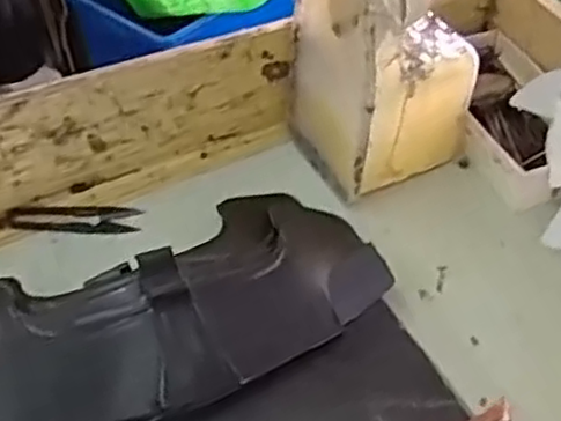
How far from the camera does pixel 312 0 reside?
1.955ft

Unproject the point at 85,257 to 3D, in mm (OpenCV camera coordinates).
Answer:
(-146, 34, 617)

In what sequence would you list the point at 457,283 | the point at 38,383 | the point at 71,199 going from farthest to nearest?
the point at 71,199 → the point at 457,283 → the point at 38,383

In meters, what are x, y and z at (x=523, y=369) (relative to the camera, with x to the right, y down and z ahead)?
(0.167, 0.110, 0.528)

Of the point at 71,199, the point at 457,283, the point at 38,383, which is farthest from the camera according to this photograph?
the point at 71,199

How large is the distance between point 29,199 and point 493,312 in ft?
1.21

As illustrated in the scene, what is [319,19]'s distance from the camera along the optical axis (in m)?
0.60

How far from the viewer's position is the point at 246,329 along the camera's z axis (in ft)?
1.67

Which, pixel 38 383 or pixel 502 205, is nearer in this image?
pixel 38 383

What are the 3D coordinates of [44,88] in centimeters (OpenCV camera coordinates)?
(-16.8, -8.9, 58.2)

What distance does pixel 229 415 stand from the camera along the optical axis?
19.14 inches

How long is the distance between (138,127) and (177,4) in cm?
79.7

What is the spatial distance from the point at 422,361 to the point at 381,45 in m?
0.22

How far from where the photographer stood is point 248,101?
2.248ft

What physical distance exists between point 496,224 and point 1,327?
1.208 feet

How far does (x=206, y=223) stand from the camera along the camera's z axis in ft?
2.01

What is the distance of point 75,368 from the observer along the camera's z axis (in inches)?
19.39

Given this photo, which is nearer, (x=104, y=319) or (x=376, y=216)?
(x=104, y=319)

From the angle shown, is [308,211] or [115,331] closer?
[115,331]

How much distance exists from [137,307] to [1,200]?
190 millimetres

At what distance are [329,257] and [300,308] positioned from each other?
0.05 metres

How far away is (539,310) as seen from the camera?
22.15 inches

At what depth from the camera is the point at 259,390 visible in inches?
19.48
